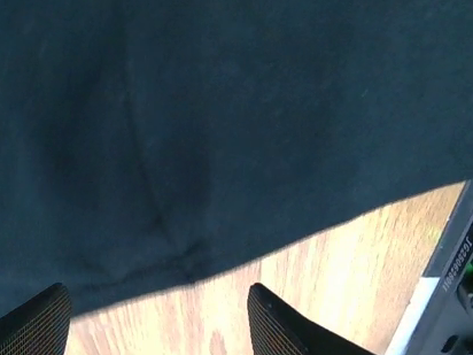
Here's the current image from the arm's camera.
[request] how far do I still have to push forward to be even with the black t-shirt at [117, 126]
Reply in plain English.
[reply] Looking down the gripper's axis, the fingertips are behind the black t-shirt at [117, 126] by 4.9cm.
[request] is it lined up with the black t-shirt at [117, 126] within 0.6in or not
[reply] no
